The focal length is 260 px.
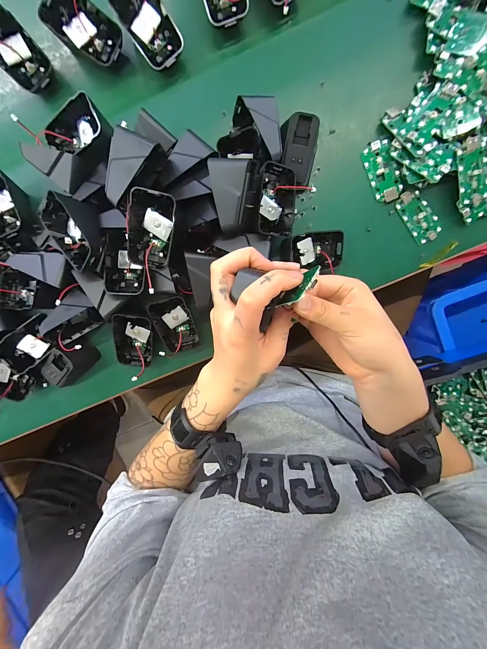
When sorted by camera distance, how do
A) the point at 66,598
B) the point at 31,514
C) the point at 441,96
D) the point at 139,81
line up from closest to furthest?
the point at 66,598 → the point at 441,96 → the point at 139,81 → the point at 31,514

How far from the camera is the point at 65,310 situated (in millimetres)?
287

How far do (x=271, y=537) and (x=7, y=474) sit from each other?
0.91m

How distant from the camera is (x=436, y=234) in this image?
30.4 cm

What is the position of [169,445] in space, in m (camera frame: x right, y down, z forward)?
(-0.083, 0.138, 0.294)

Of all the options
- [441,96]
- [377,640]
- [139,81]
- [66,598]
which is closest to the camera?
[377,640]

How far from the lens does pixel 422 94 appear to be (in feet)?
0.90

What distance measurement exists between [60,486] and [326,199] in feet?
2.75

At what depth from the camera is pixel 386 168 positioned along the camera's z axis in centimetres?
29.2

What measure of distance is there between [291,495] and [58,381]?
0.979ft

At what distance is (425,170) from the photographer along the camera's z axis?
27.5 centimetres

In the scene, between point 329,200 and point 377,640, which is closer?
point 377,640

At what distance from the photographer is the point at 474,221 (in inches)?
11.72

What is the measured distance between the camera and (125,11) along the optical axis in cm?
26.1

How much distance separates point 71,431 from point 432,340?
3.119 feet

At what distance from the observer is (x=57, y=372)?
0.32 meters

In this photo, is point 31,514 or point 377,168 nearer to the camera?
point 377,168

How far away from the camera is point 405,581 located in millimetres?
164

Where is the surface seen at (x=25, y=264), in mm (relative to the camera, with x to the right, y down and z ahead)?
(-235, -65, 281)

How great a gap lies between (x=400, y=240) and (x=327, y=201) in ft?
0.33

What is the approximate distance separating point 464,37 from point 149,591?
1.795ft

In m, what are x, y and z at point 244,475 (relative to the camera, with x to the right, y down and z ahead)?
(0.001, 0.149, 0.257)

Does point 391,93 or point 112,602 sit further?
point 391,93
